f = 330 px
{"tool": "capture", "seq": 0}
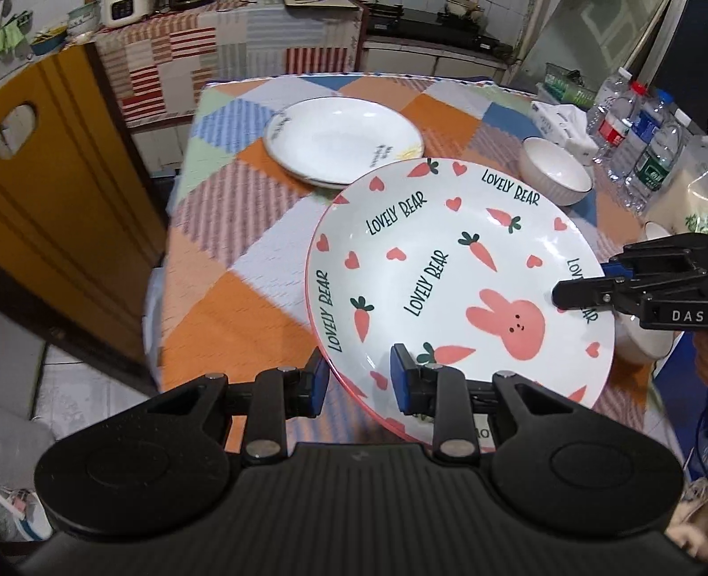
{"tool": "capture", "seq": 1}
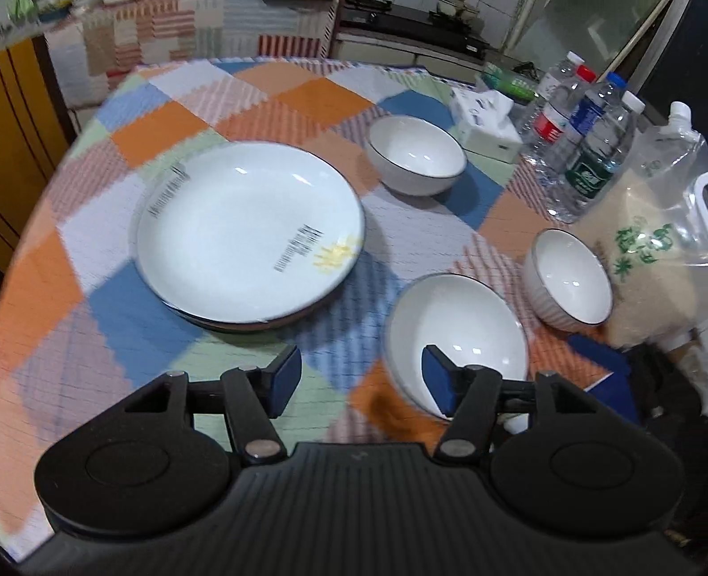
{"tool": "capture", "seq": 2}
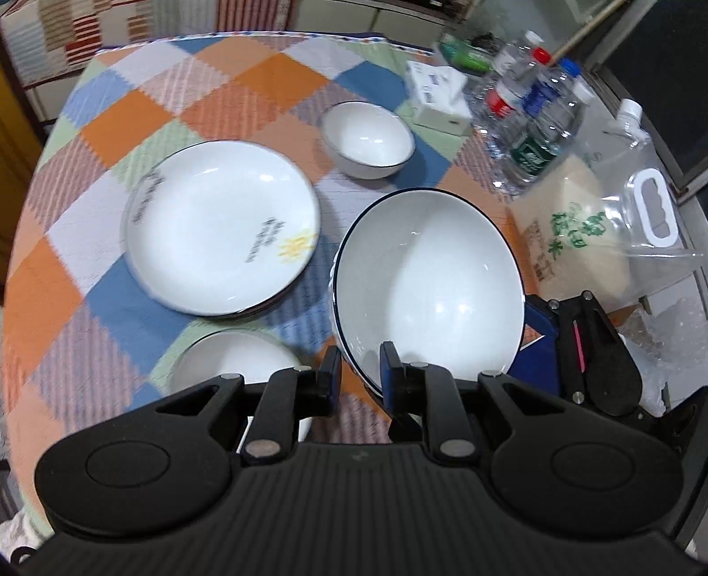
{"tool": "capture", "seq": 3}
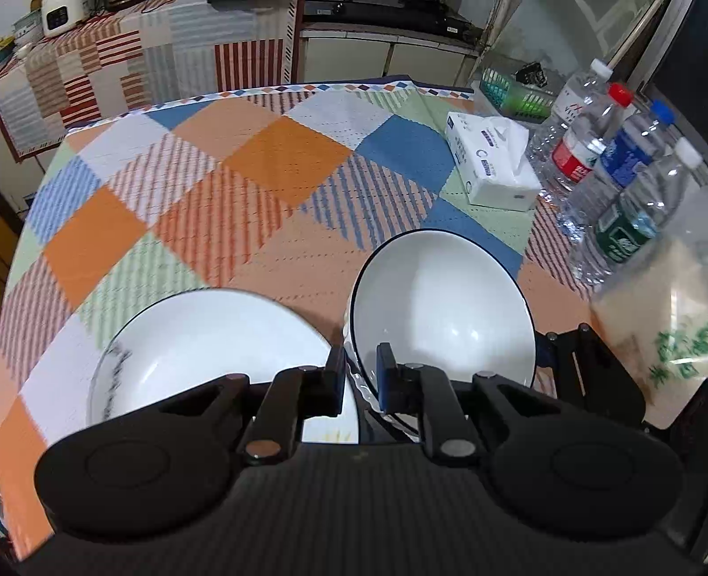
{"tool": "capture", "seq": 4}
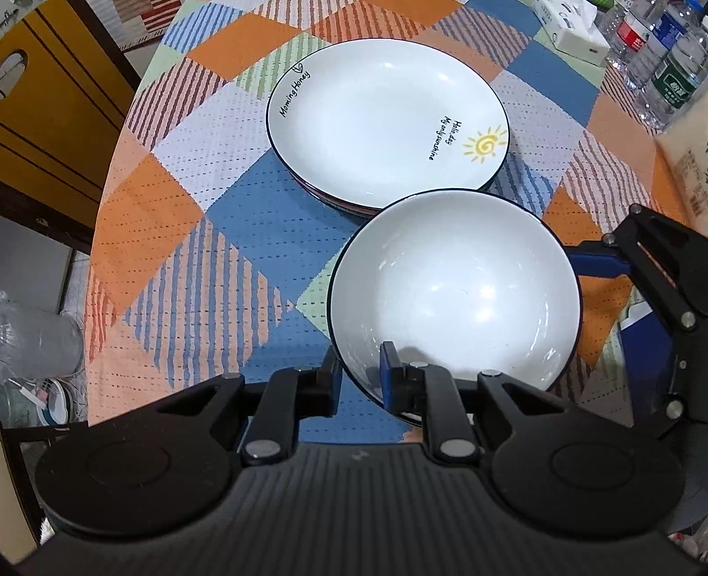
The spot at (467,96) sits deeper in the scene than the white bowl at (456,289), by 0.089 m.
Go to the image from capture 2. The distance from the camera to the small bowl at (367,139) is 0.426 m.
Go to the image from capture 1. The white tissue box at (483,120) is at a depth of 0.437 m.
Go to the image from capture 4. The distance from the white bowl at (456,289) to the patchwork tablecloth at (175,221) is 0.245 m.
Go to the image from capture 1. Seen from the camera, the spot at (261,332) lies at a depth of 0.268 m.
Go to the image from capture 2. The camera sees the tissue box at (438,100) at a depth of 0.463 m.
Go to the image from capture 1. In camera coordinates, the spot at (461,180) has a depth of 0.426 m.
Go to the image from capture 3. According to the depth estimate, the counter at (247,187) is 0.352 m from the camera.
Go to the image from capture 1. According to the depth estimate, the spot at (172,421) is 0.065 m from the camera.
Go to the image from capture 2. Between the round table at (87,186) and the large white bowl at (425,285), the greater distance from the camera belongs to the round table.
